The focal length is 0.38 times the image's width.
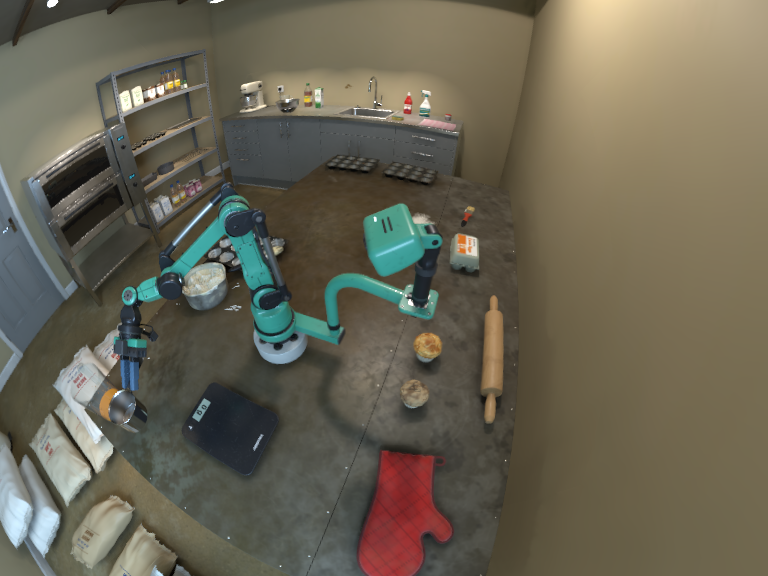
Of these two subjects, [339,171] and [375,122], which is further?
[375,122]

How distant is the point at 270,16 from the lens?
82.10 inches

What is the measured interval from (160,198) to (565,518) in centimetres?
380.7

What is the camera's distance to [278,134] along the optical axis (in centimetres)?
257.9

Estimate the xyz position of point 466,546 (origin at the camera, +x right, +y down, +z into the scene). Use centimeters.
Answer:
(17.0, 53.2, 41.6)

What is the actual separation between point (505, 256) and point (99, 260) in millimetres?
3333

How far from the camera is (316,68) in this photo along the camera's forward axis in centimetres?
248.8

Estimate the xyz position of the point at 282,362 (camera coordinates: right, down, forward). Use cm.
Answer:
(-26.4, 19.4, 71.0)

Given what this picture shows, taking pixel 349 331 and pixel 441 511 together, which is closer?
pixel 441 511

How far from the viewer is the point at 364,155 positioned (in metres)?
2.513

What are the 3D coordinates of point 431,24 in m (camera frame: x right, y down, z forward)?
(0.442, -2.451, 1.903)

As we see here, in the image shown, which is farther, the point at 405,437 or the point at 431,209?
the point at 431,209

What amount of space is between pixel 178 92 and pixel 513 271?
11.249 ft

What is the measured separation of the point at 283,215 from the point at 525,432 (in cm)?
125.8

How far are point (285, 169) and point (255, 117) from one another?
678mm

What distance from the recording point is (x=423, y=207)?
1328 millimetres

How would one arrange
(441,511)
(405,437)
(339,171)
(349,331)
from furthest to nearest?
(339,171) → (349,331) → (405,437) → (441,511)

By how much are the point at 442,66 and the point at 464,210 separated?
193.6 centimetres

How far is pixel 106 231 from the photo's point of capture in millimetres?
2083

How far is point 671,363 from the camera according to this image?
270 millimetres

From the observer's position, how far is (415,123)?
7.207 feet

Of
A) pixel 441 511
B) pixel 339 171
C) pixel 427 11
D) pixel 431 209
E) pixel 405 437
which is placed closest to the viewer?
pixel 441 511

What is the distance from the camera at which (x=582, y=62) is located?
699 mm
